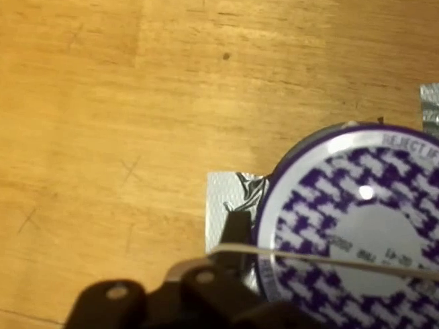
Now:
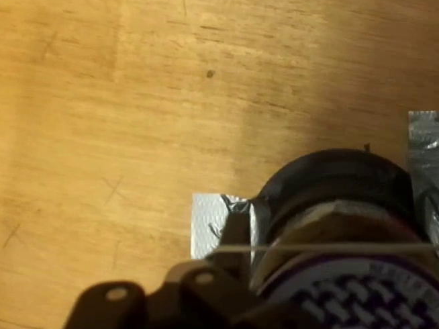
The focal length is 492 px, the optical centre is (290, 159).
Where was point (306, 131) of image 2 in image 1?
[320, 106]
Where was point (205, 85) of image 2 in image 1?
[221, 67]
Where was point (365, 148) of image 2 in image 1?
[379, 120]
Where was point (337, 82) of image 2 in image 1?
[349, 58]
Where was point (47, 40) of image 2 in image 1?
[74, 32]
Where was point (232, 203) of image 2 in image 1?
[247, 180]
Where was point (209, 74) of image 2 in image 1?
[226, 56]
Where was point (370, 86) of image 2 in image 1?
[381, 62]
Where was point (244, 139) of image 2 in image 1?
[259, 117]
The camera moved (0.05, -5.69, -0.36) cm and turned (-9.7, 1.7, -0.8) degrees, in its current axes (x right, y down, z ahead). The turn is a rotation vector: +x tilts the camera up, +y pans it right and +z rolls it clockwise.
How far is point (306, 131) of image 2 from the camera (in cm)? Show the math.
Same point in image 1: (320, 106)
Lens distortion: small
Corrected for the turn = (320, 106) rotated by (9.7, -1.7, 0.8) degrees = (307, 20)
Disparity in y = 20 − 131 = -111 px
Pixels from centre = 20 − 159 = -139 px
Depth = (focal length × move down − pixels from centre × move ahead) / disparity = (492 × (-5.69) − (-139) × (-0.36)) / (-111) = (-2799.48 − 50.04) / (-111) = -2849.52 / (-111) = 25.7 cm
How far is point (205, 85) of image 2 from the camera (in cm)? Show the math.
Same point in image 1: (221, 67)
Lens distortion: small
Corrected for the turn = (221, 67) rotated by (9.7, -1.7, 0.8) degrees = (204, -25)
Disparity in y = -25 − 85 = -110 px
Pixels from centre = -25 − 159 = -184 px
Depth = (focal length × move down − pixels from centre × move ahead) / disparity = (492 × (-5.69) − (-184) × (-0.36)) / (-110) = (-2799.48 − 66.24) / (-110) = -2865.72 / (-110) = 26.1 cm
